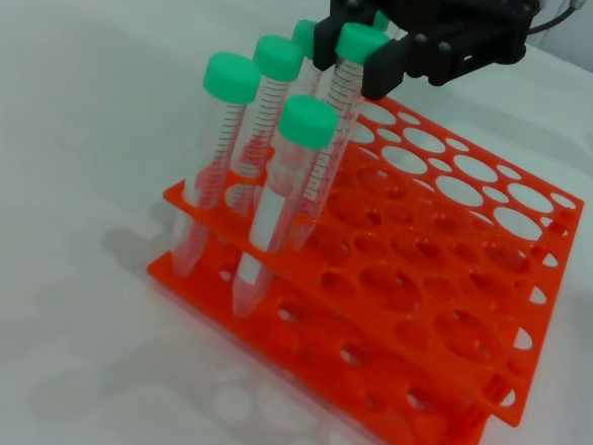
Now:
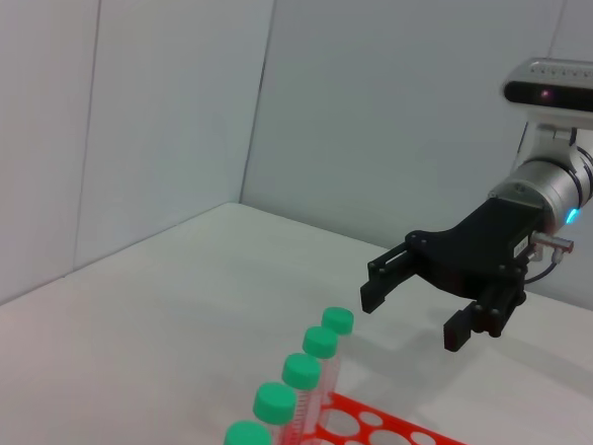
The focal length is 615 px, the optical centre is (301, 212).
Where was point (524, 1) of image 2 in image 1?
out of view
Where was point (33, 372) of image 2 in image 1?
[67, 24]
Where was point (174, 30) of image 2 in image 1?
out of view
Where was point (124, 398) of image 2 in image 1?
[158, 66]
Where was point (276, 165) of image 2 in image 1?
out of view
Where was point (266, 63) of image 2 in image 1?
out of view
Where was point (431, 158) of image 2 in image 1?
out of view
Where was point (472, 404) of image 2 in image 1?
[506, 147]
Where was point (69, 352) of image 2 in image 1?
[104, 16]
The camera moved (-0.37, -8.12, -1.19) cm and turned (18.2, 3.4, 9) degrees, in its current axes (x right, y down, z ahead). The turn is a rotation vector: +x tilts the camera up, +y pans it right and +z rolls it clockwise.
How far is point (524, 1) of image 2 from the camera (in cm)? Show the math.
Match in image 1: out of view, so can't triangulate
Depth by eye ≈ 80.9 cm
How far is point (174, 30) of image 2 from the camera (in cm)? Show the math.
Match in image 1: out of view, so can't triangulate
Depth by eye ≈ 68.0 cm
